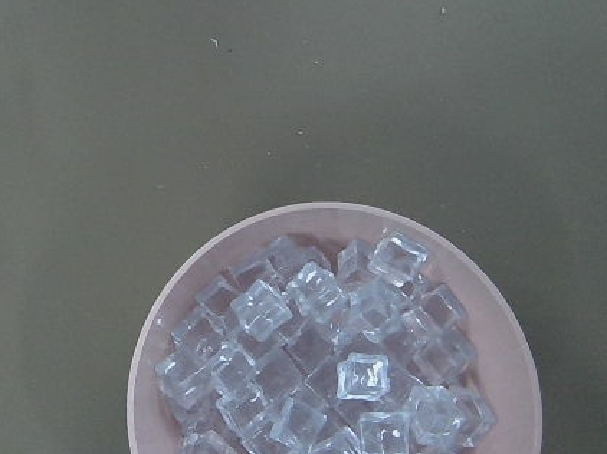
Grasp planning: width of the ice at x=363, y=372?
2.6 cm
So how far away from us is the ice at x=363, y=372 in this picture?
35.6 cm
